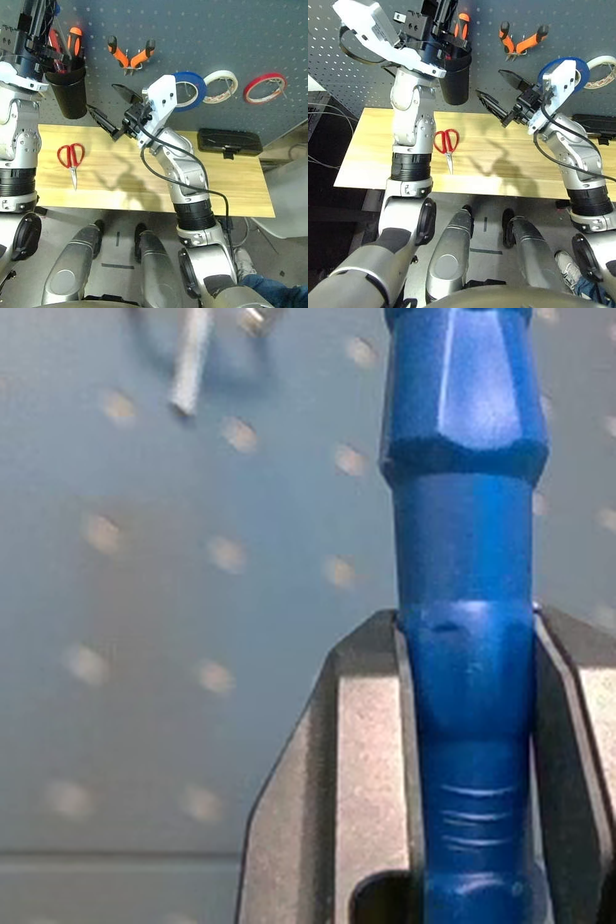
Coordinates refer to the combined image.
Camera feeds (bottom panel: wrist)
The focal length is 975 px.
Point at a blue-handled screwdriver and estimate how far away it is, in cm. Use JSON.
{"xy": [464, 516], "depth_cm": 11.6}
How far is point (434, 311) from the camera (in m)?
0.12
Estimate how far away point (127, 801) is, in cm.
17.1
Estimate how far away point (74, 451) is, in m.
0.17
